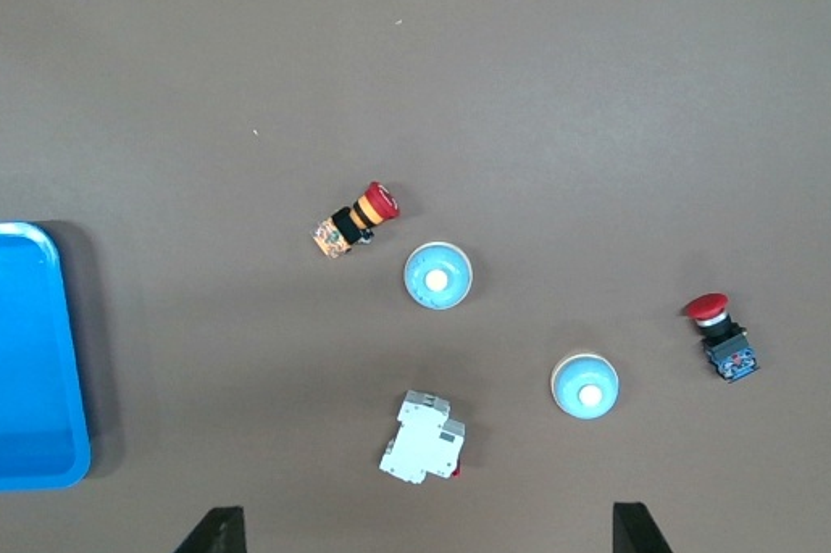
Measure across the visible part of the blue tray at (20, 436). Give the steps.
Actual size ≈ 26.4 cm
Edge pixels: (20, 223), (20, 489)
Apparent size = 489 - 223 = 266 px
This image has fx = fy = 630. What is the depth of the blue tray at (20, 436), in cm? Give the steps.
Depth = focal length · actual size / apparent size = 630 · 26.4 / 266 = 62.5 cm
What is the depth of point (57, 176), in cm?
59.5
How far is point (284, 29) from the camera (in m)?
0.567
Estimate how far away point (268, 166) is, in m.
0.587
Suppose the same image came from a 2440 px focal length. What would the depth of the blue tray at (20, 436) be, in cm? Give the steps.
Depth = focal length · actual size / apparent size = 2440 · 26.4 / 266 = 242.2 cm
